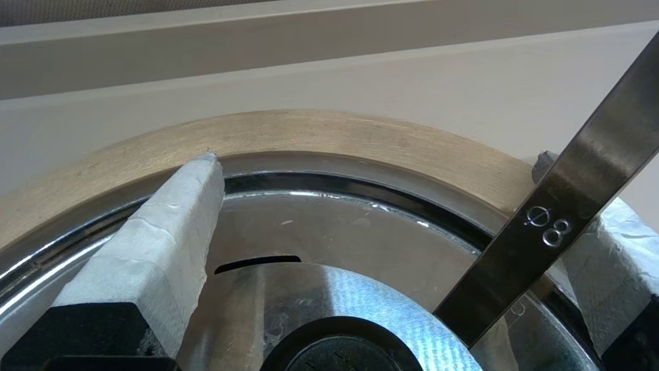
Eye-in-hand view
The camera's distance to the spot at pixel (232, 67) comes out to 21.6 cm.
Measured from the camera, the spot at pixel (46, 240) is 13.5 cm away.
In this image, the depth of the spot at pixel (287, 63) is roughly 21.8 cm.
